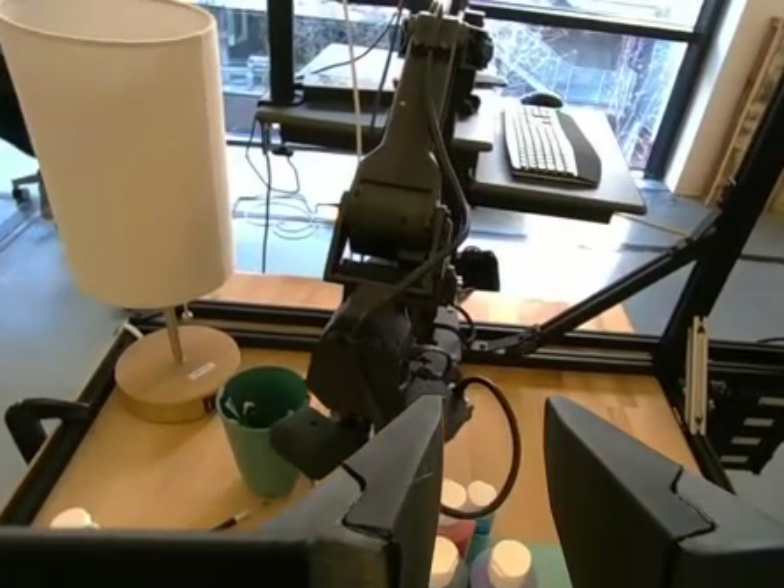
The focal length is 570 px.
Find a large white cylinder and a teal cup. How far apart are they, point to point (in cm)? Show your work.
Large white cylinder: at (111, 58), depth ≈ 40.2 cm
Teal cup: at (263, 394), depth ≈ 56.4 cm
Offset in the image plane ≈ 26.7 cm
Depth offset = 56.4 - 40.2 = 16.2 cm
Distance = √(offset in the image plane² + depth offset²) = √(26.7² + 16.2²) = 31.2 cm
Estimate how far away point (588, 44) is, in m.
3.26
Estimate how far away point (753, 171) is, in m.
0.62
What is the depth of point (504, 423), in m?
0.71
